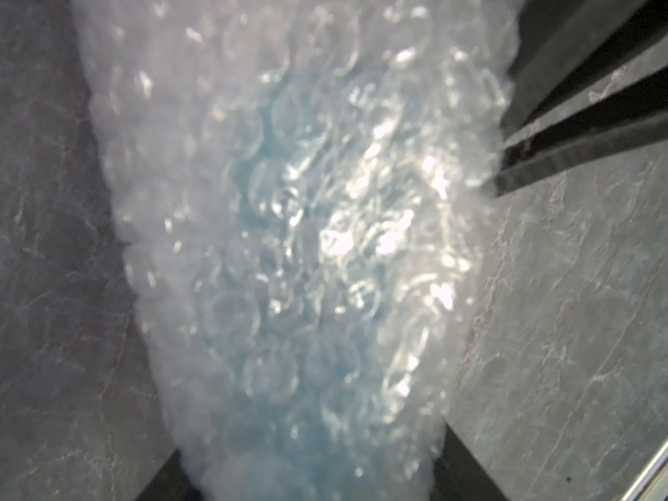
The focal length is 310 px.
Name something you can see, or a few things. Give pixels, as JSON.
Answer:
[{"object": "bottle", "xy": [289, 282]}]

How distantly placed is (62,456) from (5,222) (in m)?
0.082

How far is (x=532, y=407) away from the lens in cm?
17.2

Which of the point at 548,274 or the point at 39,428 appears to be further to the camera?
the point at 548,274

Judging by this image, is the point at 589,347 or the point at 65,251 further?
the point at 589,347

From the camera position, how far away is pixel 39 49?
8.1 cm

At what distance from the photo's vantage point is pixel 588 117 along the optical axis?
0.072 m

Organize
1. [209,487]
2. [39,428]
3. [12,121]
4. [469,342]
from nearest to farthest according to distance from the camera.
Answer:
[209,487]
[12,121]
[39,428]
[469,342]

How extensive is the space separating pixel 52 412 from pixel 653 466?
33.6 cm

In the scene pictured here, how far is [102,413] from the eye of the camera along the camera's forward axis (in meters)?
0.109

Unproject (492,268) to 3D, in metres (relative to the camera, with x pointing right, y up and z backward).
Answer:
(0.070, -0.007, -0.143)

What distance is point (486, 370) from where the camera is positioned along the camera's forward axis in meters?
0.156

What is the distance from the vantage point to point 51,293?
3.75 inches

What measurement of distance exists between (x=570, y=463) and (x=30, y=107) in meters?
0.295

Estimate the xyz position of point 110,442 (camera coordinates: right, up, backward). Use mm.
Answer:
(-85, -68, -112)

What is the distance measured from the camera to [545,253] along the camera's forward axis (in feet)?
0.493

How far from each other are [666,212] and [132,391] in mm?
255

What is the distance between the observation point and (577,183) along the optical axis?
146 mm
